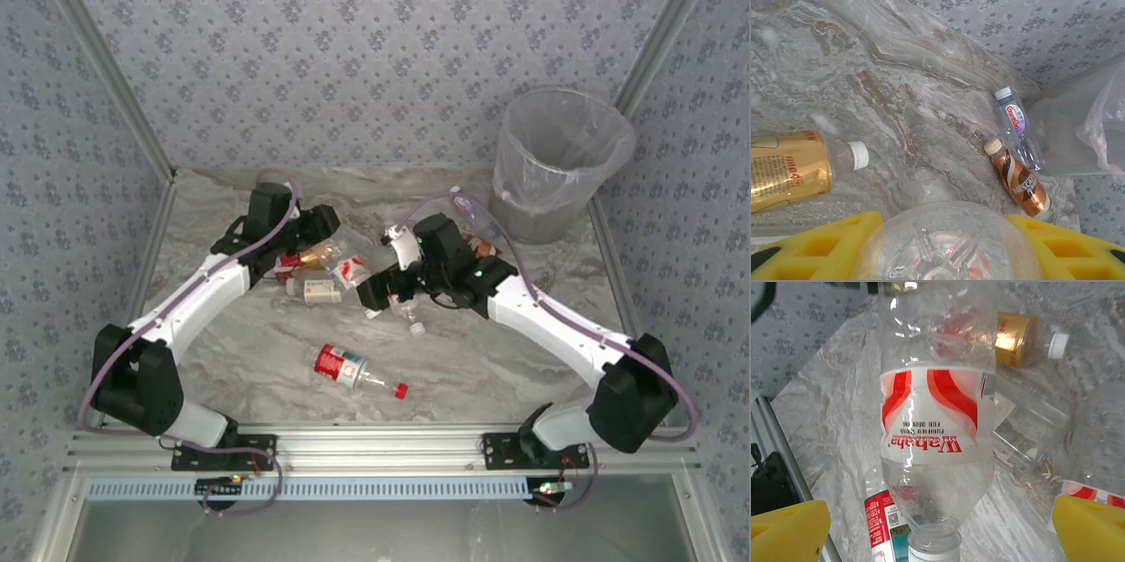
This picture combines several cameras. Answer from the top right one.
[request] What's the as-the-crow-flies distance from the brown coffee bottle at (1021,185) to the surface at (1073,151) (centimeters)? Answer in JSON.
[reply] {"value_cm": 13.5}
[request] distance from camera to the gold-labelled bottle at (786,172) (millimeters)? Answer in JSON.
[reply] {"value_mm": 178}
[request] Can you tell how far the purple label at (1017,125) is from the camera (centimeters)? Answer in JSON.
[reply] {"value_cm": 45.4}
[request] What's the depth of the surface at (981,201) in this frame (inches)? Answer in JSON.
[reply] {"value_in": 15.9}
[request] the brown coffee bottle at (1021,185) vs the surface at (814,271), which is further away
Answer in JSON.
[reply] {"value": "brown coffee bottle at (1021,185)"}
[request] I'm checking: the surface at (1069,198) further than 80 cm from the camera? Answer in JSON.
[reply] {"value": false}
